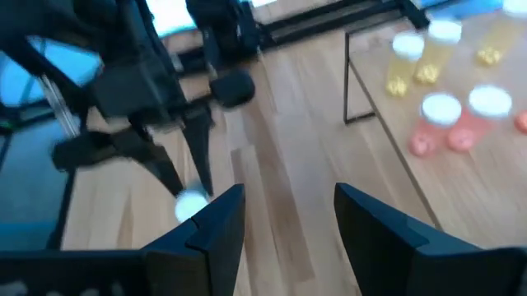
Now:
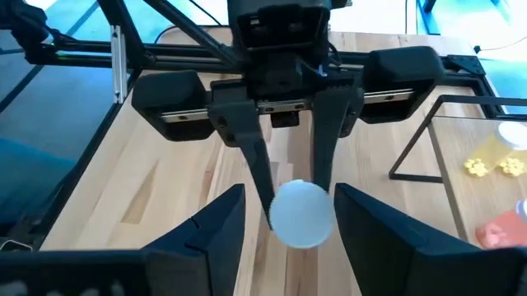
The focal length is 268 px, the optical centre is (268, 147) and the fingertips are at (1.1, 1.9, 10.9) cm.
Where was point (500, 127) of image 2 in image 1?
[394, 43]
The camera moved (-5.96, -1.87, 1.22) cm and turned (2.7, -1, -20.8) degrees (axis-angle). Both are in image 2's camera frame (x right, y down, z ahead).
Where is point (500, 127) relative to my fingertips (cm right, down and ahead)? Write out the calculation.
In image 1: (394, 43)
Lens distortion: small
With the camera's turn undone = (394, 43) rotated by (-2.7, 1, 20.8) degrees = (425, 108)
Parallax in x = 425 − 500 = -75 px
Pixels from centre = 425 − 268 = 157 px
Depth = (focal length × move right − pixels from centre × move ahead) ÷ parallax = (268 × (-5.96) − 157 × 1.22) ÷ (-75) = (-1597.28 − 191.54) ÷ (-75) = -1788.82 ÷ (-75) = 23.9 cm
Right of the camera ≈ 21.0 cm
Down from the camera ≈ -1.9 cm
From the fingertips = (right, down, depth) − fingertips = (21.0, -1.9, 23.9) − (1.1, 1.9, 10.9) = (19.9, -3.8, 13.0) cm
Would closing now pinch that exact spot? no
